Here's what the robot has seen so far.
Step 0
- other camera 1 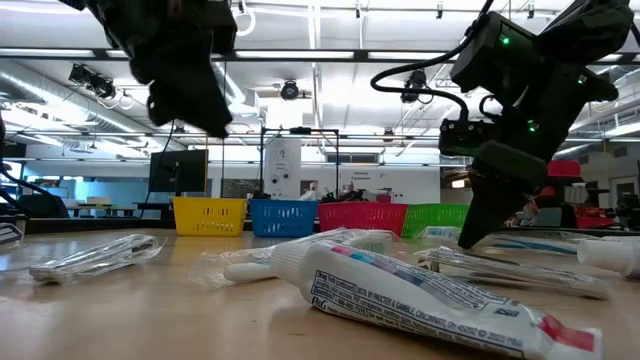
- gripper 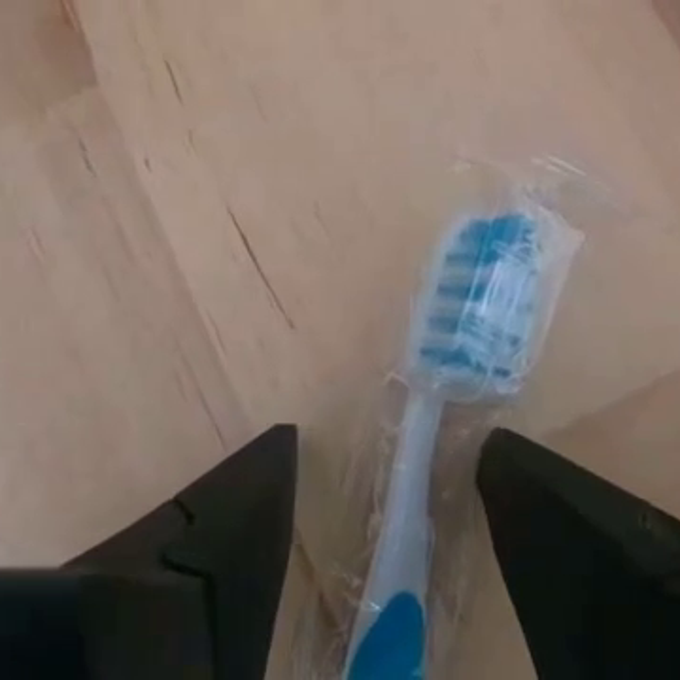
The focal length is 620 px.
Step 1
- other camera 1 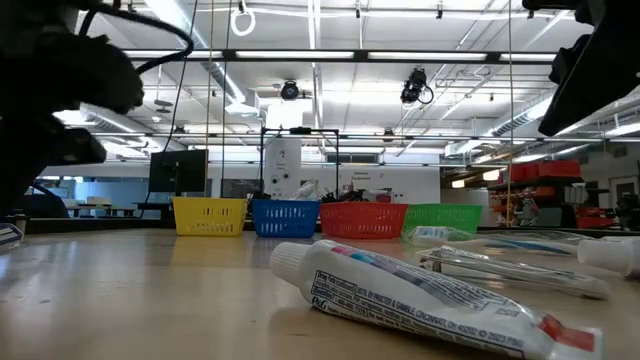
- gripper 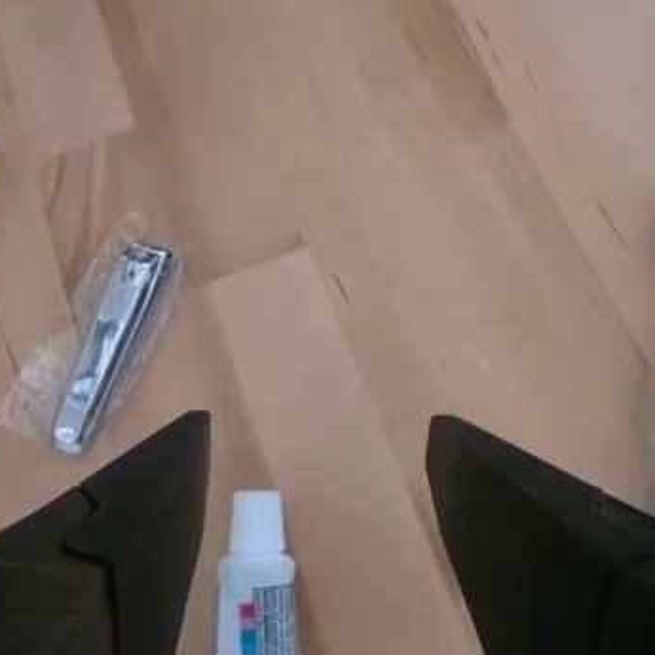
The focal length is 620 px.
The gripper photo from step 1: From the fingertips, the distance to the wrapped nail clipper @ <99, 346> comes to 13cm.
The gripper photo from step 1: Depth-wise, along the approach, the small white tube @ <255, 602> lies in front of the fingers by 4cm.
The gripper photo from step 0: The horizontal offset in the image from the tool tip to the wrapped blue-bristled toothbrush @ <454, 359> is 1cm right.
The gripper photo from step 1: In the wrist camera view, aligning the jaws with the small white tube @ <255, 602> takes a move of 2cm left and 8cm down.
